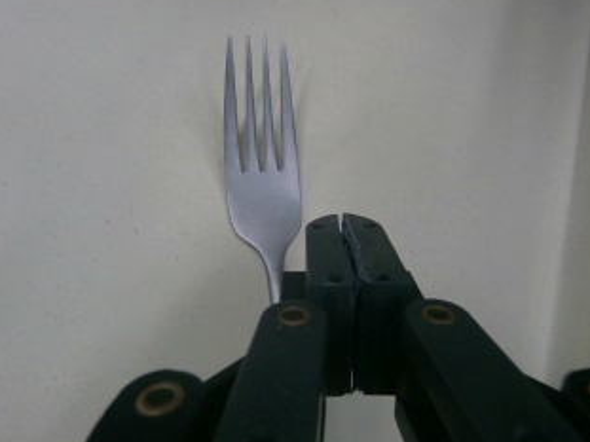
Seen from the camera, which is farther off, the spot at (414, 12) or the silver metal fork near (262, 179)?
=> the spot at (414, 12)
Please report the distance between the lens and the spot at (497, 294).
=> approx. 14.1 centimeters
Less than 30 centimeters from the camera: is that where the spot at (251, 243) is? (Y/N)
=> Y
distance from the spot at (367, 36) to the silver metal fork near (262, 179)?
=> approx. 7.9 centimeters
